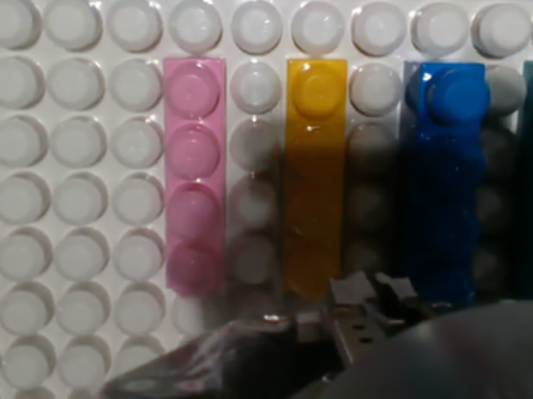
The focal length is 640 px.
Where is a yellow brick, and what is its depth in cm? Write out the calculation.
Pixel: (315, 109)
Endpoints: (310, 298), (317, 61)
Span in pixels = √((317 - 310)² + (298 - 61)²) = 237 px
Physical span ≈ 12.7 cm
Distance = focal length × physical span / span in pixels = 640 × 12.7 / 237 = 34.3 cm
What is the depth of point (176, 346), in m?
0.366
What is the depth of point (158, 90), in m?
0.339
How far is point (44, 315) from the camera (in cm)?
36.1
